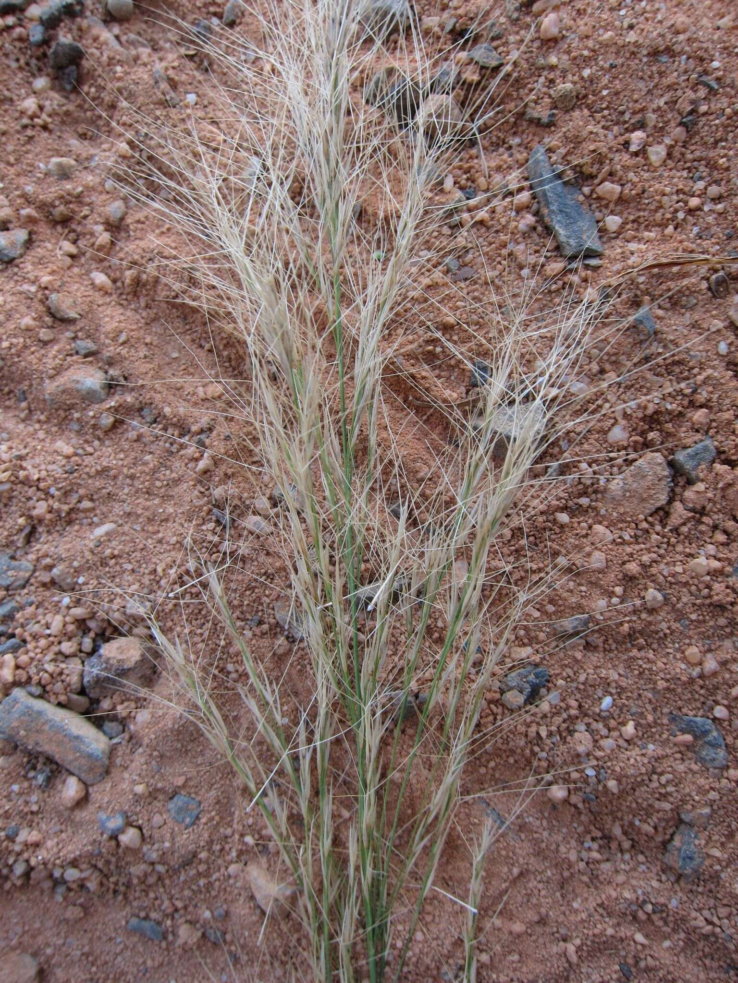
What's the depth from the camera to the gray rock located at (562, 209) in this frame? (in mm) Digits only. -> 227
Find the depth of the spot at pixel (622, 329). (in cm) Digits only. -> 21.8
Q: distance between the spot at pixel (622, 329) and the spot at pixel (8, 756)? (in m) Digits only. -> 0.184
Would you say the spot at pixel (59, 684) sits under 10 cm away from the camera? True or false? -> false
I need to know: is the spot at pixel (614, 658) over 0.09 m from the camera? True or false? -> true
